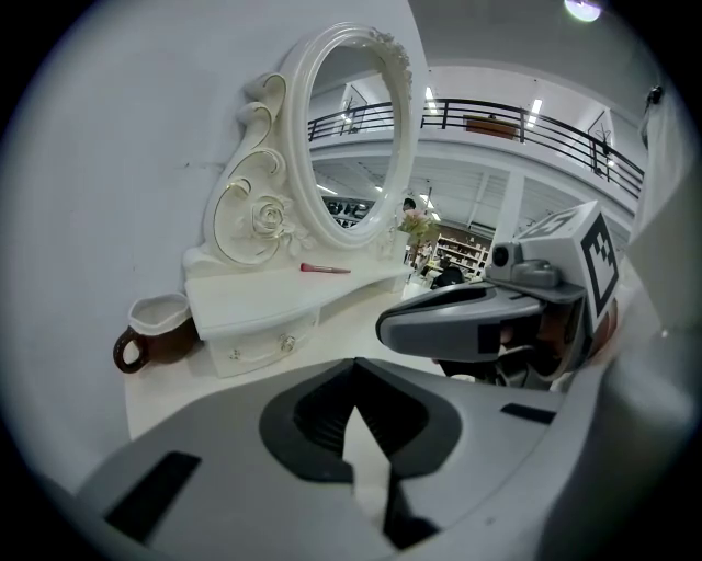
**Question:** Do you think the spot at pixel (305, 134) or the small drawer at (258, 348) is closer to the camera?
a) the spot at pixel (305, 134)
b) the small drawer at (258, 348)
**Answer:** b)

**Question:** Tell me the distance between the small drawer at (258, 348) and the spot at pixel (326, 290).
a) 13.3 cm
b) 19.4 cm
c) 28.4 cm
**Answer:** a)

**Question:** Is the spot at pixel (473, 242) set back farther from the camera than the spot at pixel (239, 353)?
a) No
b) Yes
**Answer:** b)

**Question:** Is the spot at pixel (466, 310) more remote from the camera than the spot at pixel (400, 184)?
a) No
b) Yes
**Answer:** a)

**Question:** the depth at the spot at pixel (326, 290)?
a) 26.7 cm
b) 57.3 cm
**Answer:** a)

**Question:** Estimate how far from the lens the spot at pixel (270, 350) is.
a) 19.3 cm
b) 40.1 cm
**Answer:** a)

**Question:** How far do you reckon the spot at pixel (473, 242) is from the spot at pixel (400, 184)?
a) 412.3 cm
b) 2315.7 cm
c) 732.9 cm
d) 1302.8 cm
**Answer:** a)

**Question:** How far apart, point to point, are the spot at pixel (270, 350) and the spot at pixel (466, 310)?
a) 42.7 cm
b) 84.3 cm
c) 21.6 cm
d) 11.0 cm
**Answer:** c)

